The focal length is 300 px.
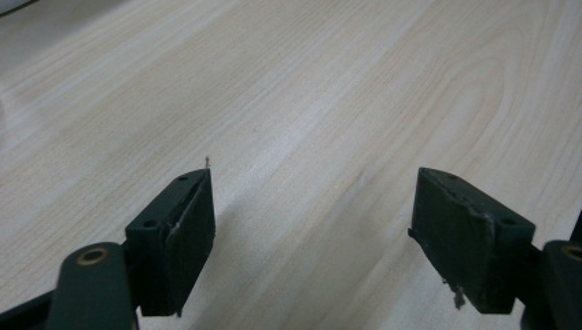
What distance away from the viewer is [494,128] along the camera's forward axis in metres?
0.14

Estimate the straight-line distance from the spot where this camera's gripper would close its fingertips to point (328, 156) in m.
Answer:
0.02

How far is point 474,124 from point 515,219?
90 mm

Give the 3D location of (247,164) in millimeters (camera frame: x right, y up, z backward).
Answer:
(-18, 0, -125)

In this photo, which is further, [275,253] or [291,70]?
[291,70]

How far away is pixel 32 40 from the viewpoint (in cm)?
14.4

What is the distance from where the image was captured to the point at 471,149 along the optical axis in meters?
0.14

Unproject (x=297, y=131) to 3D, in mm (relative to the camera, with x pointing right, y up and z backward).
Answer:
(3, 15, -133)

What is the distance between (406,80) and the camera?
0.15 meters

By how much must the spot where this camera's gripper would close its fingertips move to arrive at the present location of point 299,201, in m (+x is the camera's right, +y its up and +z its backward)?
(-0.006, -0.007, -0.007)

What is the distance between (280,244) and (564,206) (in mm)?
122

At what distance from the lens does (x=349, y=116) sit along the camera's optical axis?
0.453 feet

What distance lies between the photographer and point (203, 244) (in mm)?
85

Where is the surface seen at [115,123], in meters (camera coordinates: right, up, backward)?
(-0.076, 0.018, -0.129)

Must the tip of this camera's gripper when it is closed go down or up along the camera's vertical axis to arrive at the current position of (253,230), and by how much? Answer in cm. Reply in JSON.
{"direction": "down", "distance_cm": 1.7}

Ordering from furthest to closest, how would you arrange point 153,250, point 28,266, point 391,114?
point 391,114
point 28,266
point 153,250

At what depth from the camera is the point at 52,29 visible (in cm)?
14.8

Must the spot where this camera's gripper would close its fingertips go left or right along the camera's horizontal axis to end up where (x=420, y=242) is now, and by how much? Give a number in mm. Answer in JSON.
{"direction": "right", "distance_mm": 36}

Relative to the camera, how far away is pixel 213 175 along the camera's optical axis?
122mm

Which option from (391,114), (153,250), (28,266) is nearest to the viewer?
(153,250)

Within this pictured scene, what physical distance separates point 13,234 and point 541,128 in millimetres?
229

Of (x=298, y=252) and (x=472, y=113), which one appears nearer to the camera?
(x=298, y=252)

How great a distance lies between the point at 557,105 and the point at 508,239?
131mm

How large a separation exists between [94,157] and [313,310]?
106 mm

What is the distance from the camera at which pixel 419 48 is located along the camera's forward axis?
6.25 inches

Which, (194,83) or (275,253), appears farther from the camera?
(194,83)

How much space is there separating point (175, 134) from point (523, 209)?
0.15 metres
